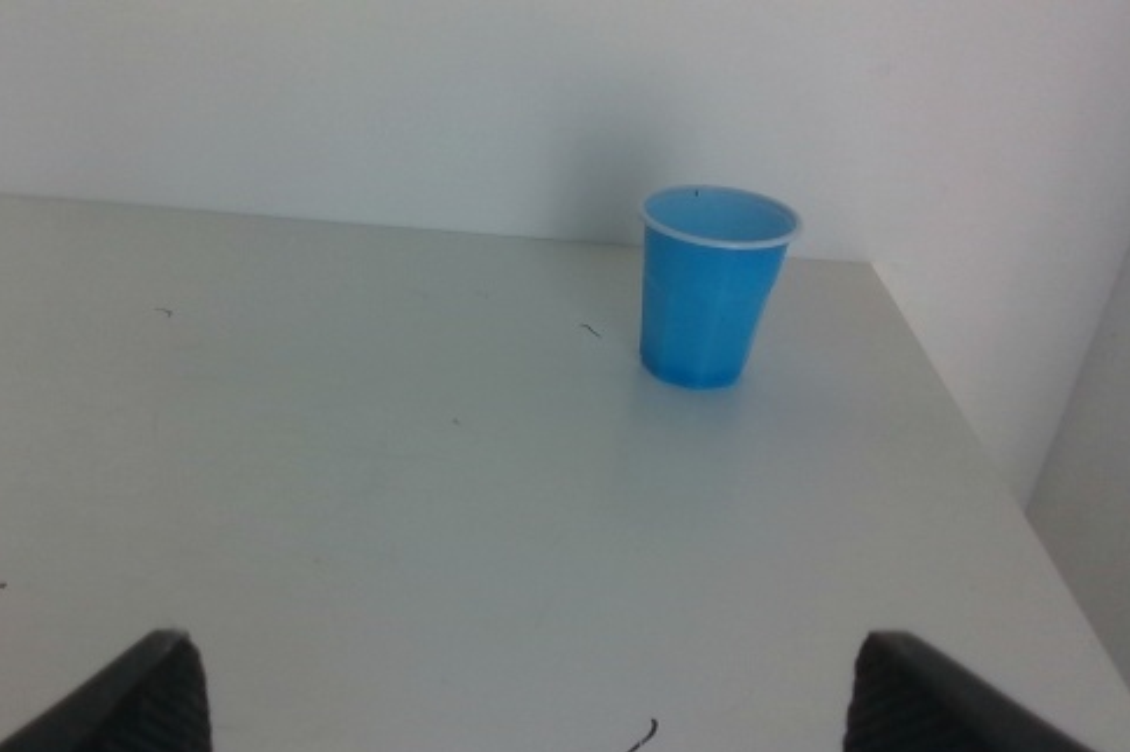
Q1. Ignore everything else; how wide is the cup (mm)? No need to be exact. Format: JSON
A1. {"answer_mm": 55}

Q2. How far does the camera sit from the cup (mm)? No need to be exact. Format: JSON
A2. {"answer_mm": 452}

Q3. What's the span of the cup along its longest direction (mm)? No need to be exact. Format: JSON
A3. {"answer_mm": 93}

